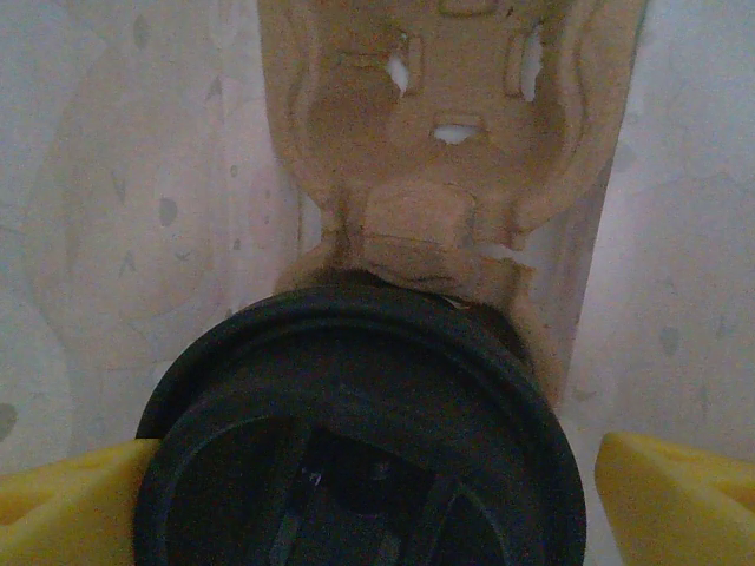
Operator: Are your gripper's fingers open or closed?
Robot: open, apart from each other
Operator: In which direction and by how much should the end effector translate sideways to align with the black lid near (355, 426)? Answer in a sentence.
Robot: I need to move sideways to line up with the black lid near (355, 426), and the move is 5 mm left.
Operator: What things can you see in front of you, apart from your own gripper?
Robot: black lid, brown cardboard drink carrier, pale patterned surface
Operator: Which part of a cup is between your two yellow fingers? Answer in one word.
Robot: lid
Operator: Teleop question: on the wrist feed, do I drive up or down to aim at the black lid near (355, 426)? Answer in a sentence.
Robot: To line up on the black lid near (355, 426), the camera view shows the gripper should go up.
